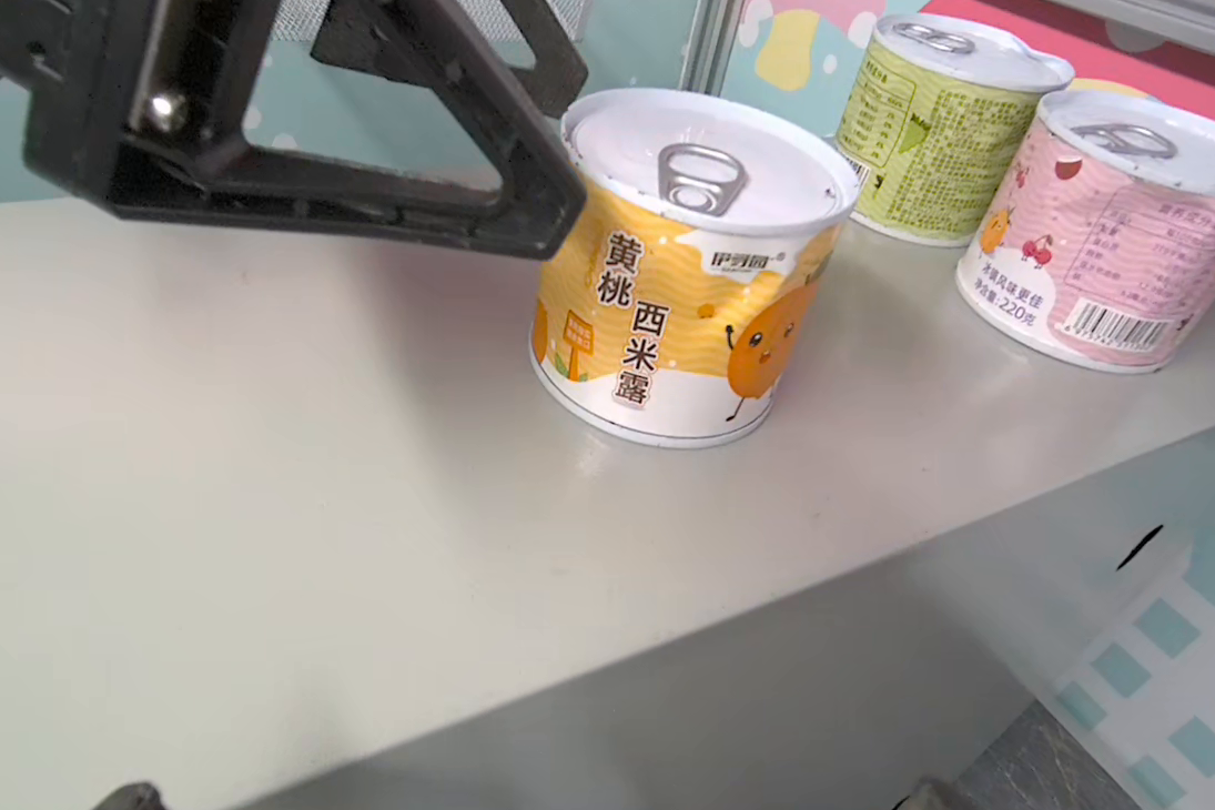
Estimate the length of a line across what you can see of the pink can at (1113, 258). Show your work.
Real size ≈ 8.8 cm
Edge pixels: (1062, 358), (1188, 112)
Size in pixels = √((1188 - 1062)² + (358 - 112)²) = 276 px
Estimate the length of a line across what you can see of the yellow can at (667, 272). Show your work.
Real size ≈ 9.2 cm
Edge pixels: (610, 432), (729, 103)
Size in pixels = √((729 - 610)² + (432 - 103)²) = 350 px
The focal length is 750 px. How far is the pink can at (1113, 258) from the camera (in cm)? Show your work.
Depth = focal length · real size / size in pixels = 750 · 8.8 / 276 = 23.9 cm
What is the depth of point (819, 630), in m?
0.191
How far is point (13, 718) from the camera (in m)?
0.127
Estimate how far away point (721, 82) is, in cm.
80.7
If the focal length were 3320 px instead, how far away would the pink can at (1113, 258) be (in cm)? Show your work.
Depth = focal length · real size / size in pixels = 3320 · 8.8 / 276 = 105.9 cm
